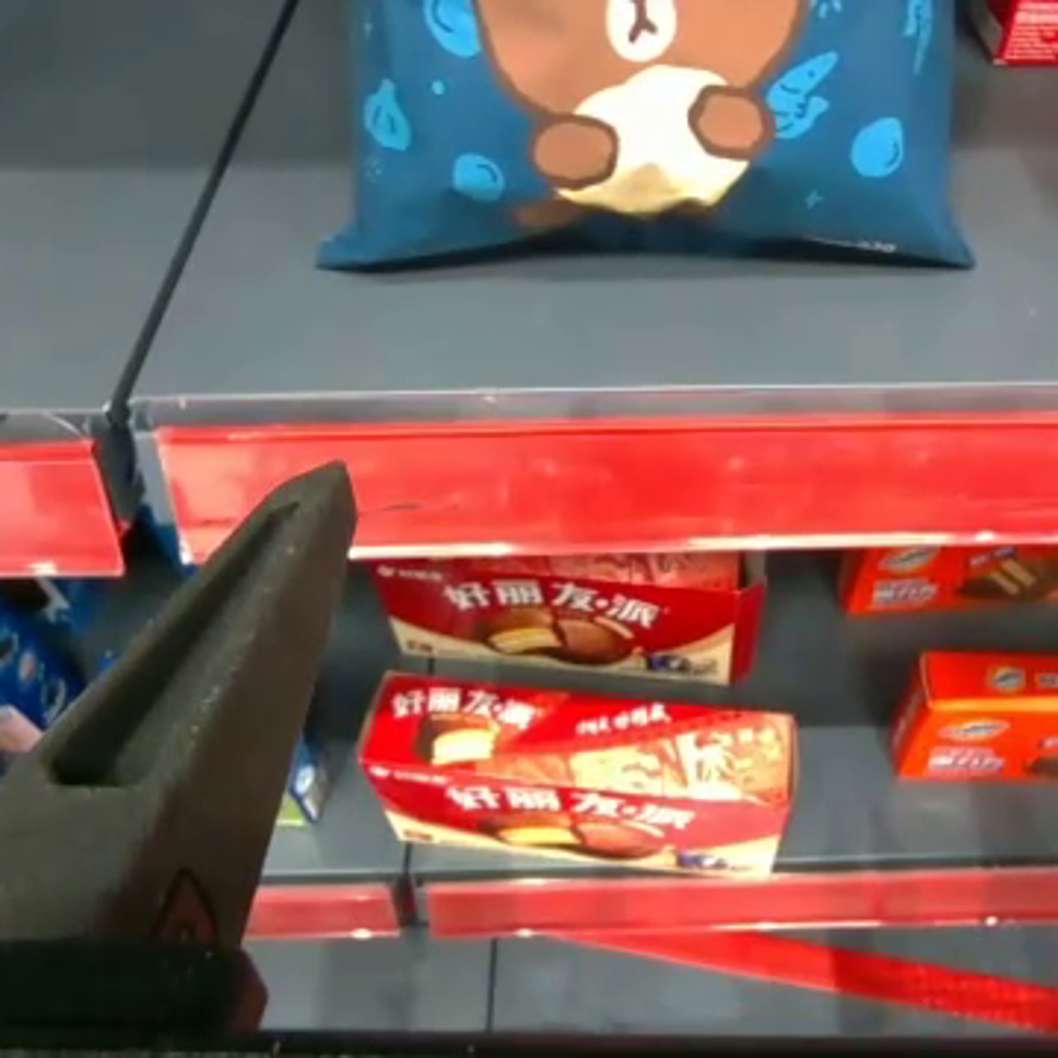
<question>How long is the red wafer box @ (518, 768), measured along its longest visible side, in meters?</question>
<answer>close to 0.246 meters</answer>
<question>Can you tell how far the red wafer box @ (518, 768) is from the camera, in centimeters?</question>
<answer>Close to 53.5 centimeters.</answer>
